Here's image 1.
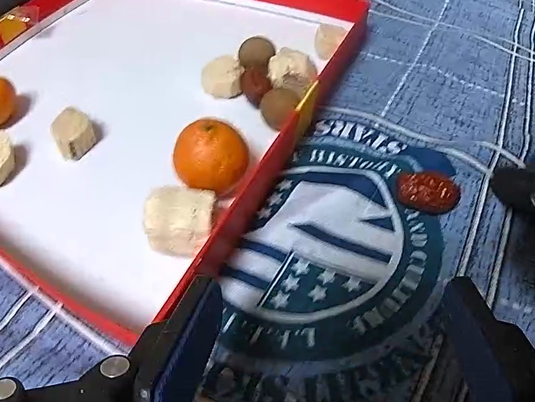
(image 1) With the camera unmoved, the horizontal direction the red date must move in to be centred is left.
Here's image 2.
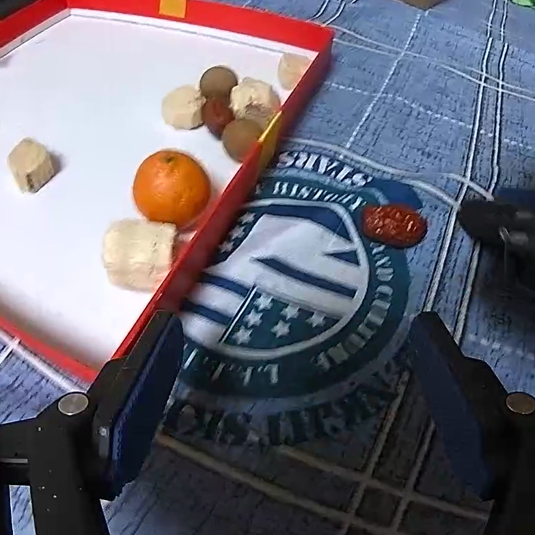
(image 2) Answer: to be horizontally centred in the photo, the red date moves left.
